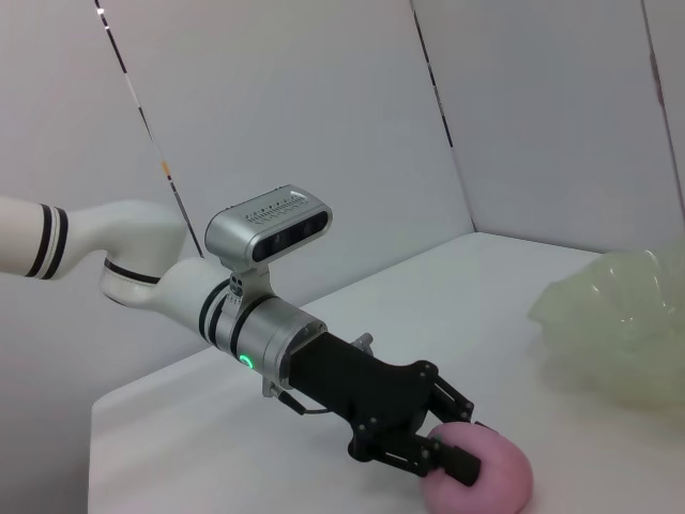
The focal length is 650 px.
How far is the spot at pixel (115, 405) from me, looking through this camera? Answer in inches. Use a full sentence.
From the viewpoint of this photo, the spot at pixel (115, 405) is 31.3 inches away.
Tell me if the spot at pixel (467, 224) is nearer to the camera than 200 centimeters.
yes
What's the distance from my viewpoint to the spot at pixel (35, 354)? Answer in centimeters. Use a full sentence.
The distance between the lens and the spot at pixel (35, 354) is 80.9 centimeters.
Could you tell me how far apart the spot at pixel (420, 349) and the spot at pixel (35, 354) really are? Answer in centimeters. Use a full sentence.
The real-world distance between the spot at pixel (420, 349) and the spot at pixel (35, 354) is approximately 48.2 centimeters.
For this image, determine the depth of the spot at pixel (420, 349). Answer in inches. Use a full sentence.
Along the camera's viewing axis, the spot at pixel (420, 349) is 26.3 inches out.
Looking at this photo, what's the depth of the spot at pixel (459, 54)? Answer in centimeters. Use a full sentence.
From the viewpoint of this photo, the spot at pixel (459, 54) is 83.4 centimeters away.
